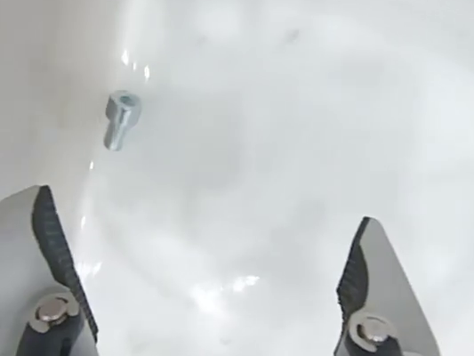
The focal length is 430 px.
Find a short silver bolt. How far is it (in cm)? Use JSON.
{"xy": [123, 108], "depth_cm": 16.3}
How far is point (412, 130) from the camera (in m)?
0.158
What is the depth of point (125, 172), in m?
0.180
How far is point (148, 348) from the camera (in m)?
0.227
